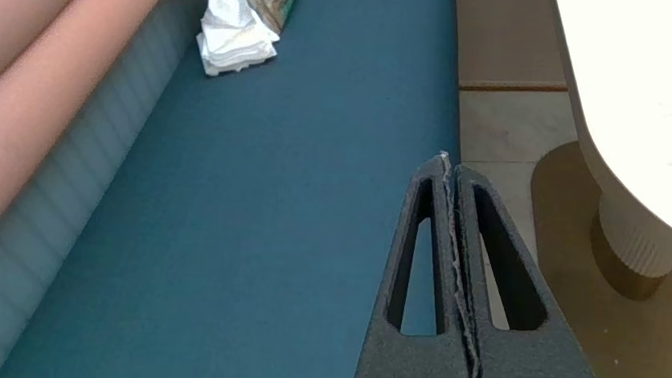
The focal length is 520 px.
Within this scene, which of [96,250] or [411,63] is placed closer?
[96,250]

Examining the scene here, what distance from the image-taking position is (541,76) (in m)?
1.619

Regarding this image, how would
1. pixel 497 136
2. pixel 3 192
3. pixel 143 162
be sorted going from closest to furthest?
pixel 3 192 < pixel 143 162 < pixel 497 136

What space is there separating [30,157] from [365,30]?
2.158 ft

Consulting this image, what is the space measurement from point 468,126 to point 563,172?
330 mm

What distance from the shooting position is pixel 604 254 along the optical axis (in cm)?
112.4

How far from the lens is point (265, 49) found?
1038 mm

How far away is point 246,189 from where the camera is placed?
0.801m

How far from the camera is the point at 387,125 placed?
2.827ft

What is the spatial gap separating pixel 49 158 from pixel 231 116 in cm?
28.3

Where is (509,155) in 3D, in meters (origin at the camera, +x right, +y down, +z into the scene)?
(0.501, -0.097, 1.463)

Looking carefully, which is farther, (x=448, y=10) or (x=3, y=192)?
(x=448, y=10)

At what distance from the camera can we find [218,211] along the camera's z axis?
0.777 metres

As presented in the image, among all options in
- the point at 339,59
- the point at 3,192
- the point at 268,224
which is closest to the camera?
the point at 3,192

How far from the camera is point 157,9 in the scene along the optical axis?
101.1cm

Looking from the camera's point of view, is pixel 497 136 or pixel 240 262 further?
pixel 497 136

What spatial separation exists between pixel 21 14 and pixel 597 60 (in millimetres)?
652

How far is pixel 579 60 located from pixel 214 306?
19.60 inches

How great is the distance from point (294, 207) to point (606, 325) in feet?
2.432

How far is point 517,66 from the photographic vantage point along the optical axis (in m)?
1.616

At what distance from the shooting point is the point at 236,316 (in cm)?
64.8

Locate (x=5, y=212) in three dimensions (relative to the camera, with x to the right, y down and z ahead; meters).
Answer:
(-0.412, 0.030, 0.706)

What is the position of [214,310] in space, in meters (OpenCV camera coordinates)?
(-0.146, 0.149, 0.659)
